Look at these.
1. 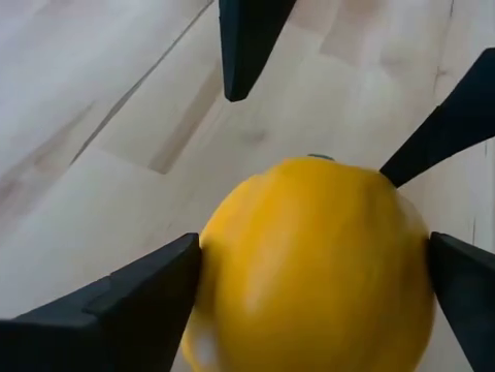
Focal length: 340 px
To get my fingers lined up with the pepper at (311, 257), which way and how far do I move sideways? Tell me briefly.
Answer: For the pepper at (311, 257): 0.3 cm to the left.
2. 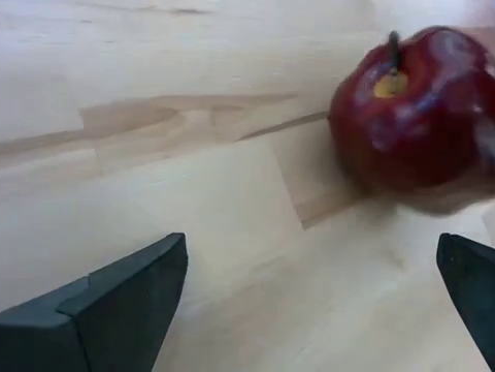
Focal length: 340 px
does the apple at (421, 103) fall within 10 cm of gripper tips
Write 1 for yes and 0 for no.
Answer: 1
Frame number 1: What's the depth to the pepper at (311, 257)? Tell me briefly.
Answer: Maybe 8.4 cm.
